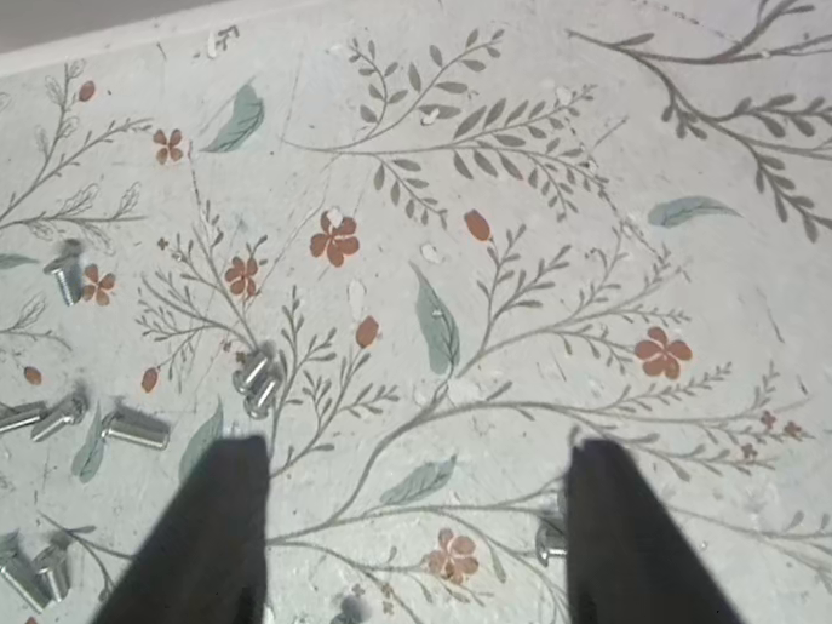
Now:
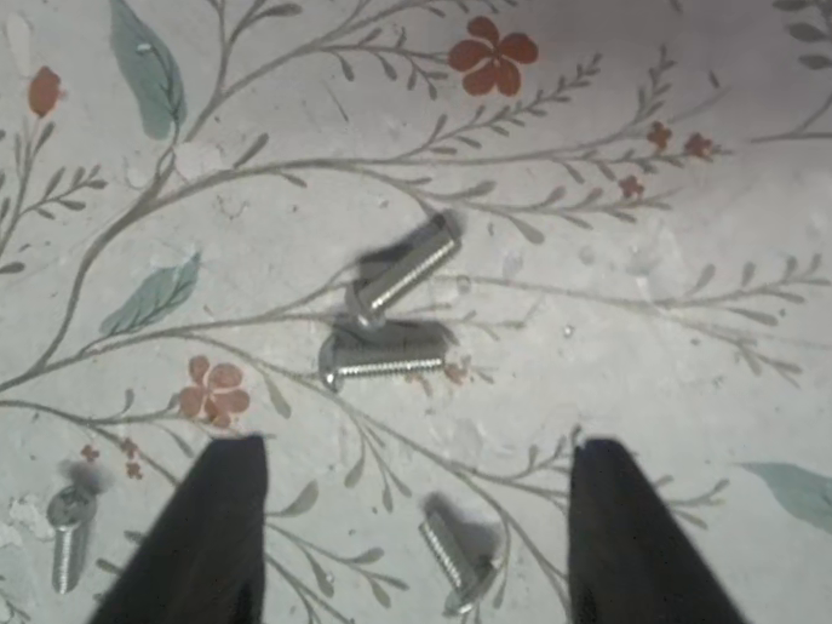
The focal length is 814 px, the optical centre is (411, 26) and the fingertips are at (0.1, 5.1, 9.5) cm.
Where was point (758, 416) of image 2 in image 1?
out of view
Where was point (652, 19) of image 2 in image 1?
[764, 345]
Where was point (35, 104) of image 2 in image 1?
[359, 339]
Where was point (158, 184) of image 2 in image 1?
[434, 404]
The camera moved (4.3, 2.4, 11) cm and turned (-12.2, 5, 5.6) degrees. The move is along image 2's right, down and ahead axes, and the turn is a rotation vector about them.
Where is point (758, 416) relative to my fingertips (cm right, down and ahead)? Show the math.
Match in image 1: out of view, so can't triangulate
Depth by eye ~ 14.6 cm
Right of the camera ~ 6.2 cm
Down from the camera ~ 6.5 cm
From the fingertips = (right, down, depth) - fingertips = (6.2, 6.5, 14.6) - (0.1, 5.1, 9.5) = (6.1, 1.4, 5.1) cm
Between the fingers? no
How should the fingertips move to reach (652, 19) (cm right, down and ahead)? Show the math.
Match in image 1: (764, 345)
Lens distortion: small, but non-square pixels can throw off triangulation
Depth by eye ~ 13.9 cm
Right of the camera = (x - centre x) * depth / focal length = (652 - 411) * 13.9 / 814 = 4.1 cm
Down from the camera = (y - centre y) * depth / focal length = (19 - 26) * 13.9 / 814 = -0.1 cm
From the fingertips = (right, down, depth) - fingertips = (4.1, -0.1, 13.9) - (0.1, 5.1, 9.5) = (4.0, -5.2, 4.4) cm
Between the fingers? no
